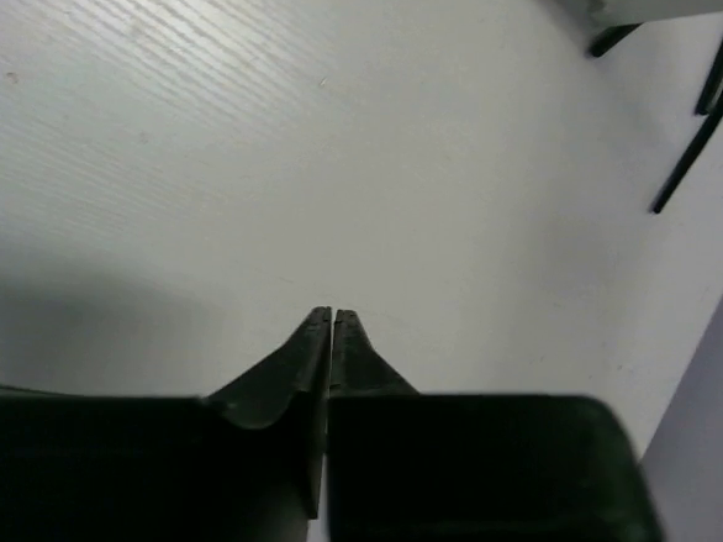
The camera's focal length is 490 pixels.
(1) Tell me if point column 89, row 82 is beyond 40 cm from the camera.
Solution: no
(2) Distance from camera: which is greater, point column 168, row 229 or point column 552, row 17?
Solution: point column 552, row 17
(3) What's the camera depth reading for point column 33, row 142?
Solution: 20.1 cm
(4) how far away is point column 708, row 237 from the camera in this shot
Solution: 57.8 cm
